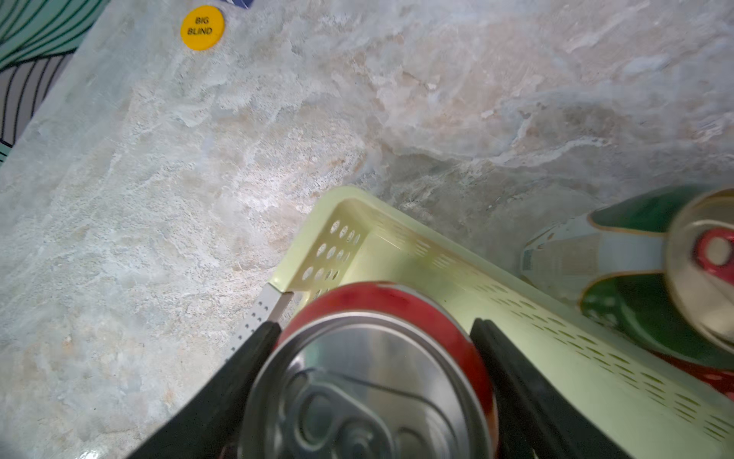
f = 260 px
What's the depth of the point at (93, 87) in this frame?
approximately 294 mm
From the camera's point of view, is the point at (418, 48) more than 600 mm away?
no
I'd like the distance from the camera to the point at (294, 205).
approximately 233 mm
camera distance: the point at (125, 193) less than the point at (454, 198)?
no
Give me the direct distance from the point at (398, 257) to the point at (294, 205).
approximately 102 mm
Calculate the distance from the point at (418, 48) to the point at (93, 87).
approximately 366 mm
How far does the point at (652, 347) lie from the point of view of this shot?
approximately 97 mm
